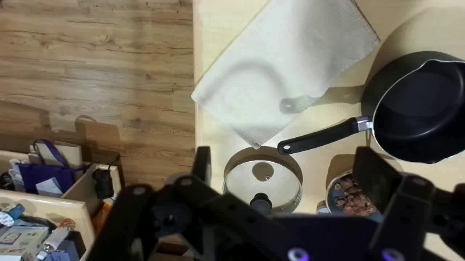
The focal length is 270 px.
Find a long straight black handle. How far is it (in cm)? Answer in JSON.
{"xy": [315, 140], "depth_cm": 55.4}
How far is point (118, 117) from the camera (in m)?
1.60
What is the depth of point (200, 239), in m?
0.10
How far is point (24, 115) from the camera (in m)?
1.64
